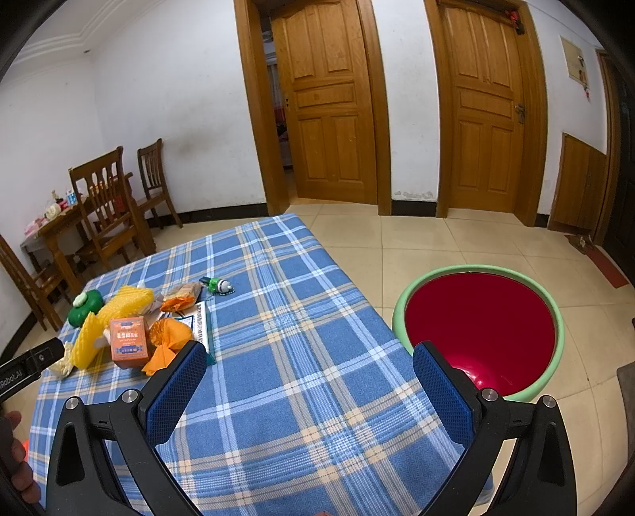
The point at (368, 139) or the point at (325, 286): which one is nearer the camera?
Answer:
The point at (325, 286)
The point at (339, 78) or the point at (217, 356): which one is nearer the camera?
Answer:
The point at (217, 356)
The point at (225, 109) or the point at (201, 326): which one is nearer the camera?
Answer:
The point at (201, 326)
Less than 3.8 metres between the lens and the point at (315, 199)?
Answer:
Yes
what is distance between the point at (217, 356) and the point at (201, 326)
I need it in metres.
Answer:
0.04 metres
Give an estimate of the distance between the point at (368, 139) and the point at (325, 286). I need it in metres.
Answer:
1.71 metres
